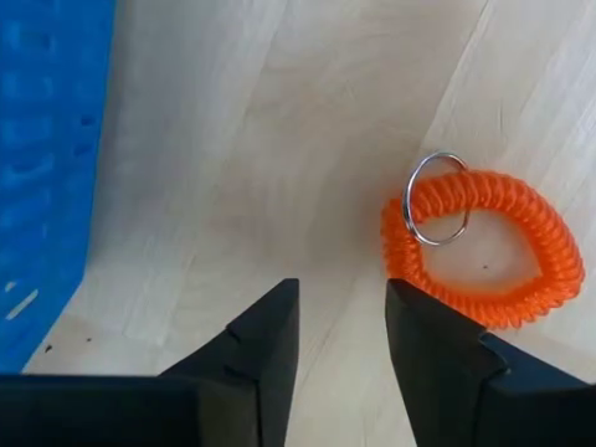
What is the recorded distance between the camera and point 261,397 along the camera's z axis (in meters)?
0.06

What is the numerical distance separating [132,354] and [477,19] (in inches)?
5.34

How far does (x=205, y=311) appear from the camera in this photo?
12.1 cm

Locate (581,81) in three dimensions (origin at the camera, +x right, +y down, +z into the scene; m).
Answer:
(0.074, -0.037, 0.103)

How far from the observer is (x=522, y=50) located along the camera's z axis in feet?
0.33

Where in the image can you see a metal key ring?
(407, 209)

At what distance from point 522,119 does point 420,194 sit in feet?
0.11

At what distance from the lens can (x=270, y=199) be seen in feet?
0.37

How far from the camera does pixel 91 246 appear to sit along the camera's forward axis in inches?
4.55

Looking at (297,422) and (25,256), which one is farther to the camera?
(297,422)

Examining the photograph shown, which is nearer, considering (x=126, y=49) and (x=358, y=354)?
(x=126, y=49)

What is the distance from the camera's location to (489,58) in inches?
4.00

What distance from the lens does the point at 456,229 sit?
0.373 feet

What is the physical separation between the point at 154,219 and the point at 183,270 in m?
0.02

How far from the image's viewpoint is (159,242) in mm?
115

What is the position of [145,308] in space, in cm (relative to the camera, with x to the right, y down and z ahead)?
(-4.6, 2.6, 12.1)

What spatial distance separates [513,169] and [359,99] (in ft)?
0.15

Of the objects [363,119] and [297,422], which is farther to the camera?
[297,422]
